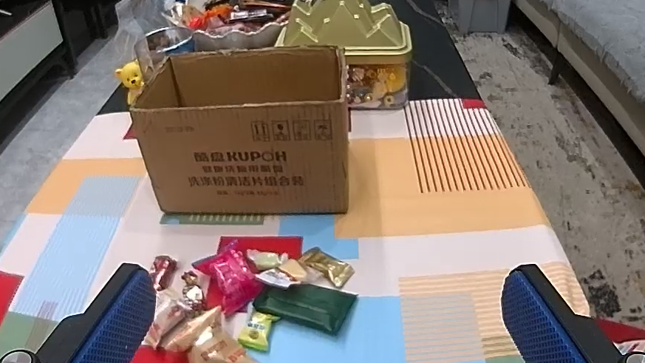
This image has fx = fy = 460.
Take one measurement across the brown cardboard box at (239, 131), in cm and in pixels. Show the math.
True size ≈ 20.4 cm
Edge pixels: (238, 51), (241, 212)
Apparent size = sqrt((241 - 238)^2 + (212 - 51)^2) = 161 px
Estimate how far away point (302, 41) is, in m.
0.671
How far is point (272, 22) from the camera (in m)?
0.790
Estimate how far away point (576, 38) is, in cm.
127.7
